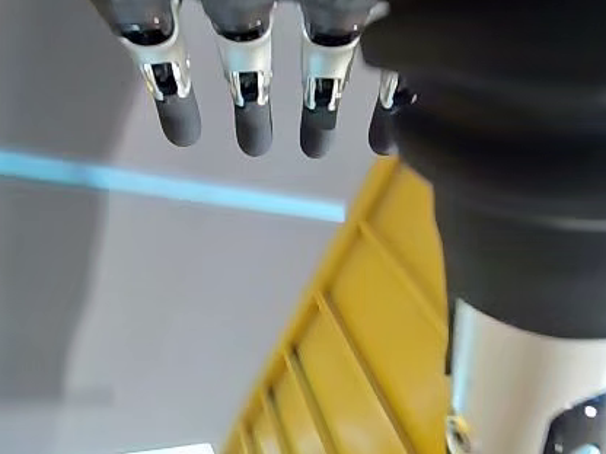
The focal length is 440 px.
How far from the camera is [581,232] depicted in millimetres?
63

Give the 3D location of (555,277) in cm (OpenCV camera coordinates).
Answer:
(3.9, 0.8, 6.8)

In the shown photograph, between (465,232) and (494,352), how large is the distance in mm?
28

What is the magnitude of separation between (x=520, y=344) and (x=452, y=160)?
0.04 m

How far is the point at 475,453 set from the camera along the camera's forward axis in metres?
0.14

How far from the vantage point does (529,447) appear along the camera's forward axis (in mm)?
94

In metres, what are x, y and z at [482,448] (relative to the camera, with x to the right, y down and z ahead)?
(0.051, 0.063, 0.121)

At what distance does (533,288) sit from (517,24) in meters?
0.04

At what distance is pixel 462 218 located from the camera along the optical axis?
7.2 cm

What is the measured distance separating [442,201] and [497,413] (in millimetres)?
51

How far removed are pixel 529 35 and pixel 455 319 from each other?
0.185 ft

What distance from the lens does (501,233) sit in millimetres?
68

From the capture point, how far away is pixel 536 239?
0.217ft

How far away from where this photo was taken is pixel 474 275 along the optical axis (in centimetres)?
7.7

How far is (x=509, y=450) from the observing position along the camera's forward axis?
10.1 cm

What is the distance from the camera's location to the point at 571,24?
47 millimetres

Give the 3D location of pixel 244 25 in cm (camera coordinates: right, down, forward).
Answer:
(-1.9, -6.5, 14.8)
